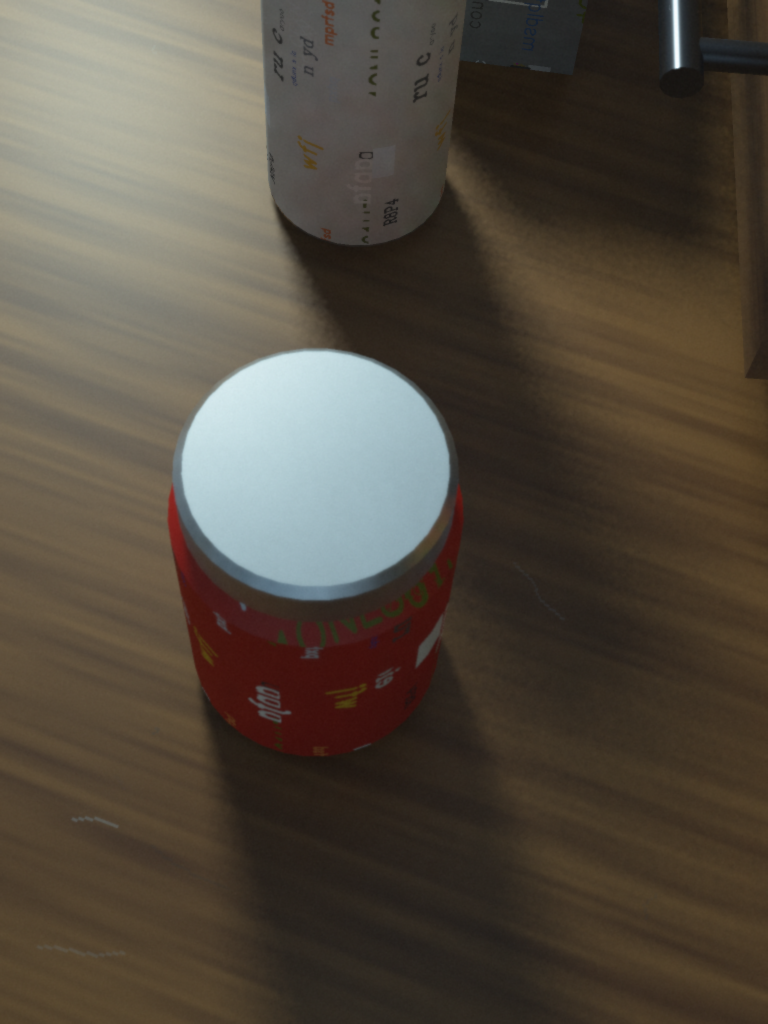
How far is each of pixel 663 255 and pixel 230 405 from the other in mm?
191

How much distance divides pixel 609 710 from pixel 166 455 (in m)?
0.137

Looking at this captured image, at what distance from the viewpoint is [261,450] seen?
304 millimetres

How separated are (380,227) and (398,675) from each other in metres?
0.153

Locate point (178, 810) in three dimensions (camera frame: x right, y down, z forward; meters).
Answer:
(-0.050, 0.073, 0.369)

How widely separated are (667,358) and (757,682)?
9.9 centimetres

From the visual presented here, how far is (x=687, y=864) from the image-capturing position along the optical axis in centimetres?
36.8

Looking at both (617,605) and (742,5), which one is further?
(742,5)

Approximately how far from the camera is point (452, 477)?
30.3 centimetres

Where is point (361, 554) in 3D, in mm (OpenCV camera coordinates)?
(-4, 8, 294)

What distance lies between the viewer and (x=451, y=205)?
17.95 inches

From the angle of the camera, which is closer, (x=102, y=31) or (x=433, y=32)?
(x=433, y=32)

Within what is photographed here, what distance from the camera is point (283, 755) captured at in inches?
14.83

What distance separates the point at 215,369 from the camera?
1.399ft

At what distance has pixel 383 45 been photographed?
0.371m

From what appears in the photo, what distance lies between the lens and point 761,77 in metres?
0.419

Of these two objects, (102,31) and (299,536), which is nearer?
(299,536)
